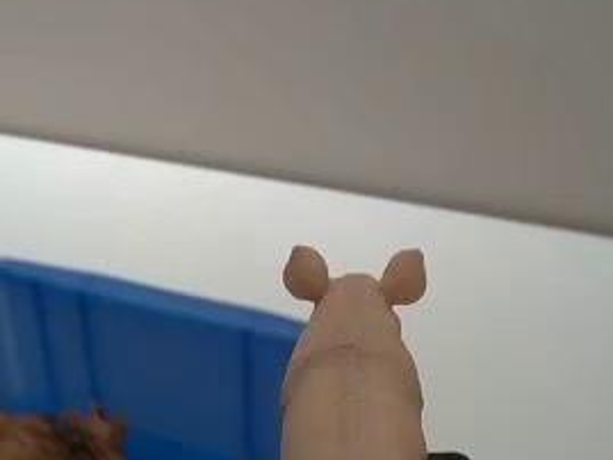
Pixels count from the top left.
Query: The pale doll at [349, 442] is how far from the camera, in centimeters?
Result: 15.4
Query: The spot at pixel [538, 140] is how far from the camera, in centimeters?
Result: 55.9
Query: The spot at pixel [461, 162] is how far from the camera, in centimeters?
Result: 58.4
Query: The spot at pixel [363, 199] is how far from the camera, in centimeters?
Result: 60.0
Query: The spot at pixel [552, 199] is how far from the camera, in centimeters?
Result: 57.3
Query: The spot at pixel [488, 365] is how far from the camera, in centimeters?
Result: 44.3
